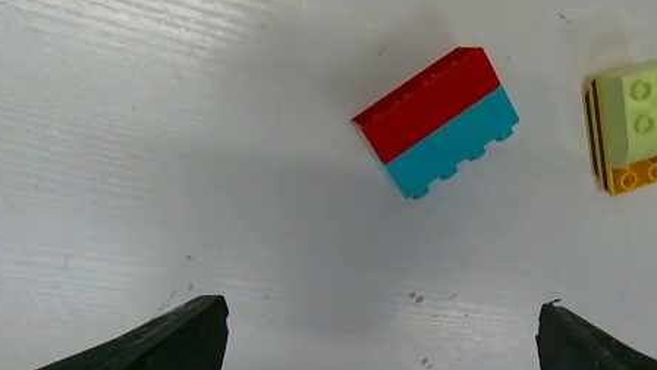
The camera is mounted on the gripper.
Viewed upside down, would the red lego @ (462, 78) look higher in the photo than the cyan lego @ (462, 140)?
no
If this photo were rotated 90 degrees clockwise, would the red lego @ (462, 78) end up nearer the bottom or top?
bottom
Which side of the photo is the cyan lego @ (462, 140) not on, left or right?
left
